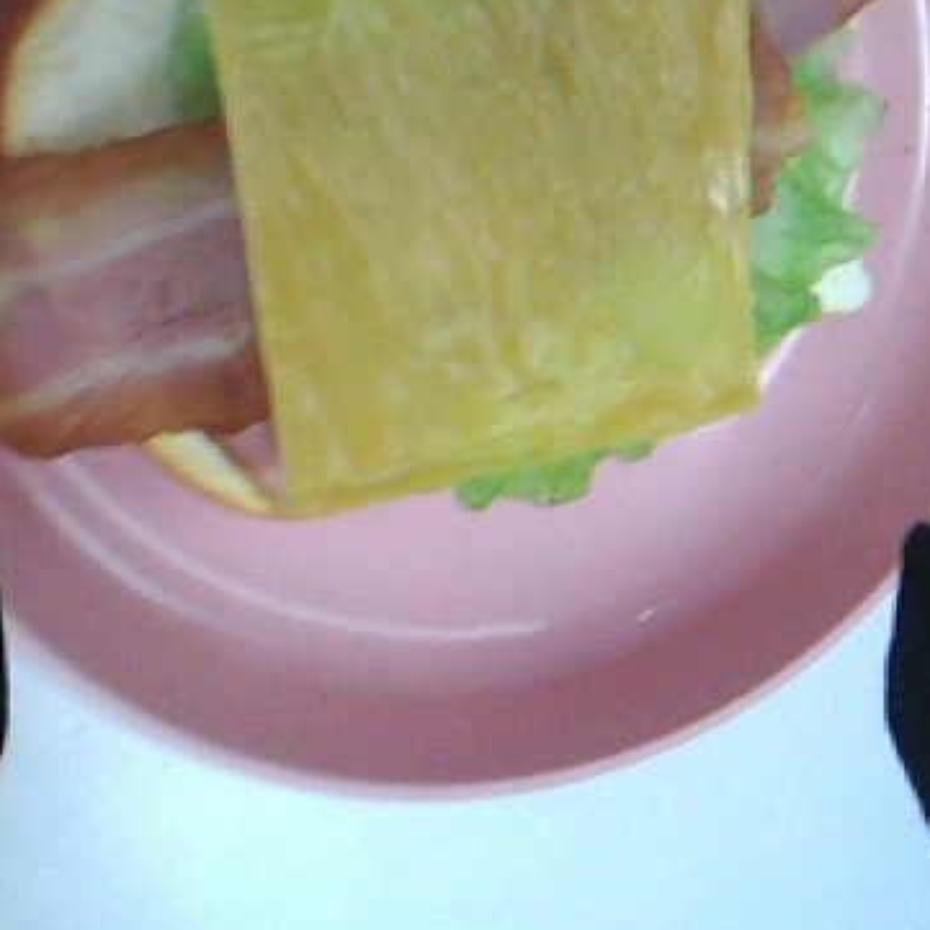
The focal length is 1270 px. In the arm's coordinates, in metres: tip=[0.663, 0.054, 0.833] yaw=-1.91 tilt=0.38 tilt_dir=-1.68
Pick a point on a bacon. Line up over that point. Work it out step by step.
Bacon: pixel (86, 279)
Going straight down, the gripper lands at: (285, 409)
Error right in the picture: about -0.023 m
Error up in the picture: about 0.015 m
Picture right, in the arm's axes = (cos(yaw), sin(yaw)) = (cos(-1.91), sin(-1.91)) = (-0.333, -0.943)
Picture up, in the arm's axes = (-sin(yaw), cos(yaw)) = (0.943, -0.333)
Move = error right * picture right + error up * picture up = -0.023 * (-0.333, -0.943) + 0.015 * (0.943, -0.333) = (0.022, 0.017) m
Goal = tip + move = (0.663, 0.054) + (0.022, 0.017) = (0.685, 0.071) m
Distance to move = sqrt(0.022^2 + 0.017^2) = 0.028 m
Lined up to begin with (within 0.02 m)? 0.028 >= 0.02, so no
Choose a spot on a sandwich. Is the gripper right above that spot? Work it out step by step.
Sandwich: pixel (426, 148)
Going straight down, the gripper lands at: (285, 409)
Error right in the picture: about 0.019 m
Error up in the picture: about 0.035 m
Picture right, in the arm's axes = (cos(yaw), sin(yaw)) = (cos(-1.91), sin(-1.91)) = (-0.333, -0.943)
Picture up, in the arm's axes = (-sin(yaw), cos(yaw)) = (0.943, -0.333)
Move = error right * picture right + error up * picture up = 0.019 * (-0.333, -0.943) + 0.035 * (0.943, -0.333) = (0.027, -0.030) m
Goal = tip + move = (0.663, 0.054) + (0.027, -0.030) = (0.690, 0.024) m
Distance to move = sqrt(0.027^2 + (-0.030)^2) = 0.040 m
Lined up (within 0.02 m)? 0.040 >= 0.02, so no
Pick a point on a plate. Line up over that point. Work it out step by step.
Plate: pixel (426, 645)
Going straight down, the gripper lands at: (285, 409)
Error right in the picture: about 0.033 m
Error up in the picture: about -0.060 m
Picture right, in the arm's axes = (cos(yaw), sin(yaw)) = (cos(-1.91), sin(-1.91)) = (-0.333, -0.943)
Picture up, in the arm's axes = (-sin(yaw), cos(yaw)) = (0.943, -0.333)
Move = error right * picture right + error up * picture up = 0.033 * (-0.333, -0.943) + (-0.060) * (0.943, -0.333) = (-0.068, -0.011) m
Goal = tip + move = (0.663, 0.054) + (-0.068, -0.011) = (0.595, 0.043) m
Distance to move = sqrt((-0.068)^2 + (-0.011)^2) = 0.069 m
Lined up to begin with (within 0.02 m)? 0.069 >= 0.02, so no
